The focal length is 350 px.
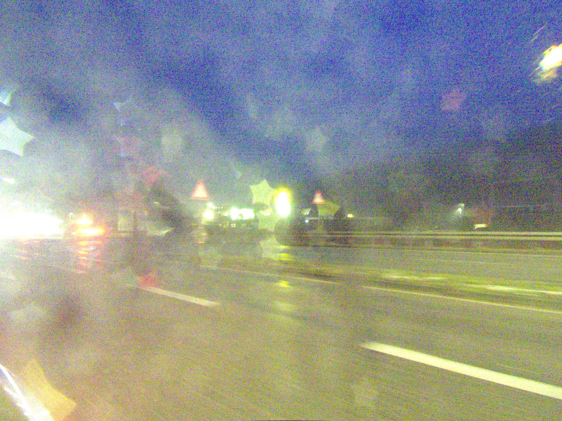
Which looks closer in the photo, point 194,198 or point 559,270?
point 559,270

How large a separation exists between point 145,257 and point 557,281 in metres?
13.5

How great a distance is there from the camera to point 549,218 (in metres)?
17.6

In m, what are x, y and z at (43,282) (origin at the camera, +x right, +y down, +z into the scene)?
(-5.66, 1.66, 8.53)

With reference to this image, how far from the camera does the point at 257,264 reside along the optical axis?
1031cm

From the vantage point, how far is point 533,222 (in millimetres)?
18383

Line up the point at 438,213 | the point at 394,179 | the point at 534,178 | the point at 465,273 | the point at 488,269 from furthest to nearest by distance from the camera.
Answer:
the point at 534,178 > the point at 394,179 > the point at 438,213 > the point at 488,269 > the point at 465,273

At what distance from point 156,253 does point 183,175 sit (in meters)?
5.20

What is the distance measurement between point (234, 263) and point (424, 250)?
9267 millimetres

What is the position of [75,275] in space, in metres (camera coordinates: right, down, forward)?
(-5.59, 1.71, 9.70)

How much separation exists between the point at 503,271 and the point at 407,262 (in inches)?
107

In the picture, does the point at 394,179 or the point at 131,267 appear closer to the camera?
the point at 131,267

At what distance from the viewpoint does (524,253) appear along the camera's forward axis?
13.2m

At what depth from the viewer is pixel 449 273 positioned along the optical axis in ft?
27.8

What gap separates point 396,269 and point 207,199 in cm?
796

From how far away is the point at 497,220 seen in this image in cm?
1763

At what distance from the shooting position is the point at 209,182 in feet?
44.9

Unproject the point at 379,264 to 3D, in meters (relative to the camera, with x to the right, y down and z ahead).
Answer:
(3.02, 1.60, 10.61)

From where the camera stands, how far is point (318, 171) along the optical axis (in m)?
19.7

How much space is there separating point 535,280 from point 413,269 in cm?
262

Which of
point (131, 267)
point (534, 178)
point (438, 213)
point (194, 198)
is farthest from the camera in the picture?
point (534, 178)

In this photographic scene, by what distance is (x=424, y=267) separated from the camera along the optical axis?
9.59 metres

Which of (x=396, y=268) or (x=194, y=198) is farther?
(x=194, y=198)
